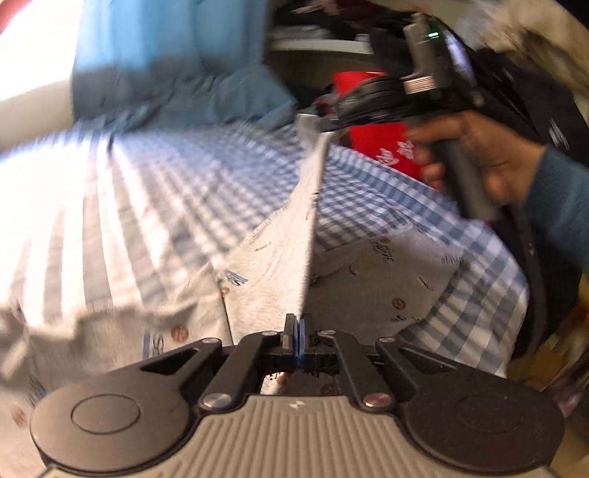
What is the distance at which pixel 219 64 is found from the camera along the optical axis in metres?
1.085

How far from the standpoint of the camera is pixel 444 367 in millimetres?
74

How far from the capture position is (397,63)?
1.299 ft

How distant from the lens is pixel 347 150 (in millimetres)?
635

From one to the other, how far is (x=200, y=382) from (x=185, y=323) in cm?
14.2

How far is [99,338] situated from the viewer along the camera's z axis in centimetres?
17.2

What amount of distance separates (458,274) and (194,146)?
69.2cm

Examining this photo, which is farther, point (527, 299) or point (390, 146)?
point (390, 146)

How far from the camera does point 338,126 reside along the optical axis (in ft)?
0.716

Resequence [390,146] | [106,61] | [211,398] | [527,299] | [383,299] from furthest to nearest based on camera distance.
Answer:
[106,61], [390,146], [527,299], [383,299], [211,398]

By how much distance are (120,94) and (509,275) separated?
1.489m

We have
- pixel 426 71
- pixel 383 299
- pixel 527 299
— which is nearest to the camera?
pixel 426 71

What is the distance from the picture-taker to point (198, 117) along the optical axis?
0.907 meters

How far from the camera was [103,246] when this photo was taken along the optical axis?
302 millimetres

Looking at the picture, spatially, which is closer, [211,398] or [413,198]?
[211,398]

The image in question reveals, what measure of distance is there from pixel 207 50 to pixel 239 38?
0.171 meters

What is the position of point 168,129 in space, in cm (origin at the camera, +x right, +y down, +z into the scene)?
(-46.5, -44.8, 82.2)

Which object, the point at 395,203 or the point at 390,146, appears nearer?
the point at 395,203

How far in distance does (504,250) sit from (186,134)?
0.915m

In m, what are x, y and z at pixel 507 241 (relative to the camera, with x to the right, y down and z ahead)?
(0.386, -0.026, 0.398)

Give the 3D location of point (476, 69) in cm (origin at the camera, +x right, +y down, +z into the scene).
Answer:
(34.3, -36.0, 35.1)

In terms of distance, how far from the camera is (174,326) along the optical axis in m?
0.198

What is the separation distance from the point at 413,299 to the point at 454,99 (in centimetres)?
21.6
